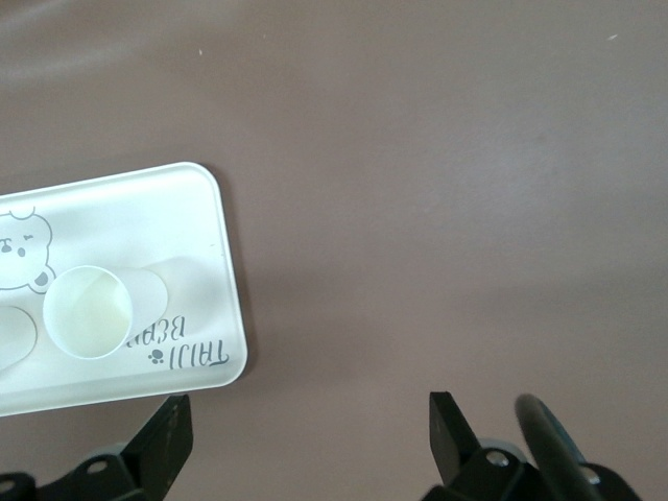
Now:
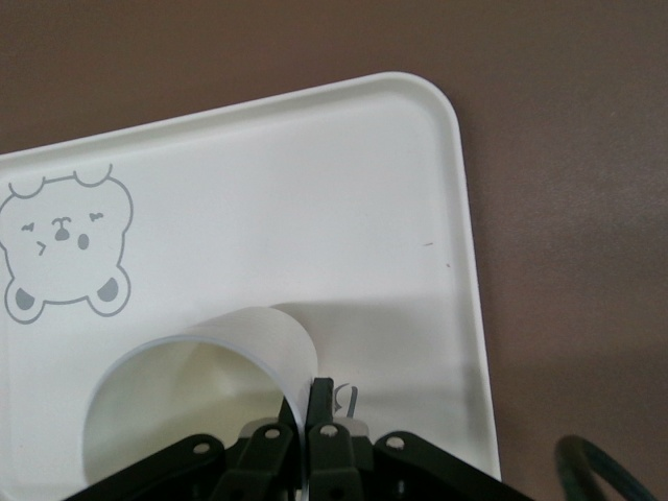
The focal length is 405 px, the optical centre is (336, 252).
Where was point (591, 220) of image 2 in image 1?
[277, 250]
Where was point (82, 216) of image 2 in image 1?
[19, 237]
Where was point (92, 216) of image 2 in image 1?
[25, 237]
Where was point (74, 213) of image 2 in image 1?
[13, 235]
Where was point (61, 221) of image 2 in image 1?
[4, 241]
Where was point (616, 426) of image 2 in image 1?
[283, 340]
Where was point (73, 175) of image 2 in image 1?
[9, 213]
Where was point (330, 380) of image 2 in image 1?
on the gripper
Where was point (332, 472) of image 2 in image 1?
on the gripper
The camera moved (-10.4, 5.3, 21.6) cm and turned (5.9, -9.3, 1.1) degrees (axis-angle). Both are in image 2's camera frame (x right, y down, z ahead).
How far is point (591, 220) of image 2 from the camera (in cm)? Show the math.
Same point in image 1: (277, 250)
Lens distortion: small
Without the rotation = (277, 250) rotated by (-5.9, 9.3, -1.1) degrees = (343, 292)
Shift in x = 343 − 591 = -248 px
Pixels from centre = 343 − 336 = 7 px
Depth = (focal length × move right − pixels from centre × move ahead) / shift = (405 × (-10.4) − 7 × 21.6) / (-248) = (-4212 − 151.2) / (-248) = -4363.2 / (-248) = 17.6 cm
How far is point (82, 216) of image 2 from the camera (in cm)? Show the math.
Same point in image 1: (19, 237)
Lens distortion: small
Without the rotation = (19, 237) rotated by (-5.9, 9.3, -1.1) degrees = (113, 283)
Shift in y = 283 − 216 = 67 px
Pixels from centre = 283 − 252 = 31 px
Depth = (focal length × move down − pixels from centre × move ahead) / shift = (405 × 5.3 − 31 × 21.6) / 67 = (2146.5 − 669.6) / 67 = 1476.9 / 67 = 22.0 cm
